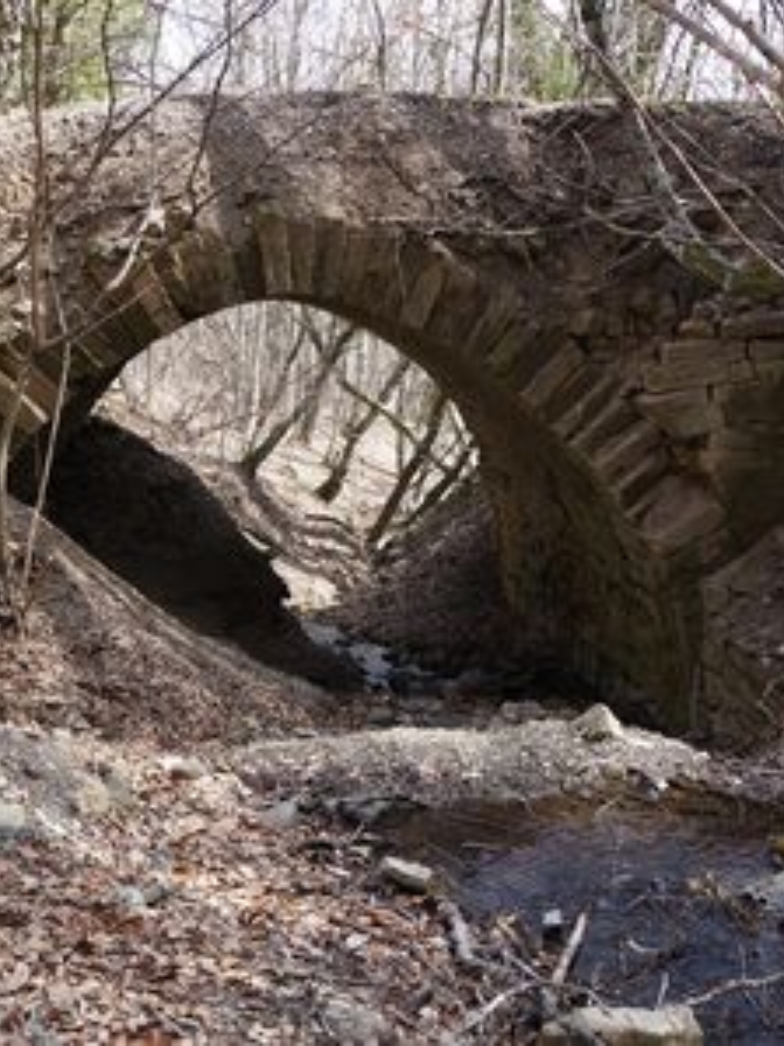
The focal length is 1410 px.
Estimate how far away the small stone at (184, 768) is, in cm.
535.5
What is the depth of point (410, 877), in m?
4.533
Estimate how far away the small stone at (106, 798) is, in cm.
473.2
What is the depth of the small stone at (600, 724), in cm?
606.8
